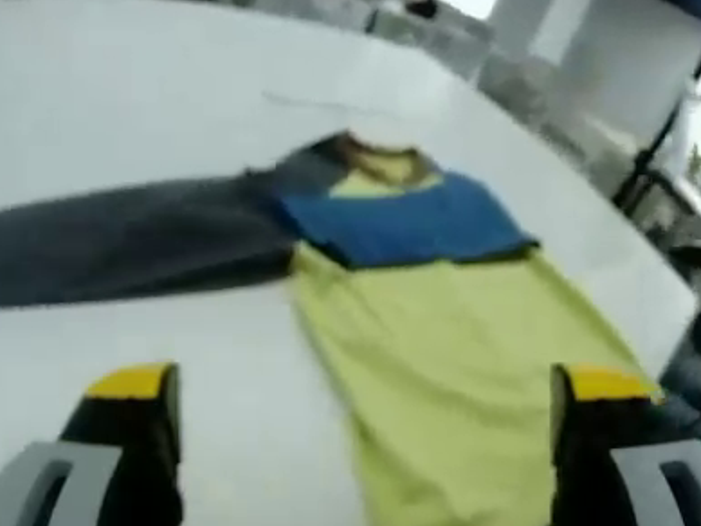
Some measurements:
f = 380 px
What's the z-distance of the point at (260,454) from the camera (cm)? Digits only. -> 19.1
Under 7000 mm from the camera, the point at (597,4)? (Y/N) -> Y.
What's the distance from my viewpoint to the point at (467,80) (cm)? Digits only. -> 232.1
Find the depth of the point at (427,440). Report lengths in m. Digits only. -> 0.225
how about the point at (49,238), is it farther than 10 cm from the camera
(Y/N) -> Y.
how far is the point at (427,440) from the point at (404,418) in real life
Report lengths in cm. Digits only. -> 2.1
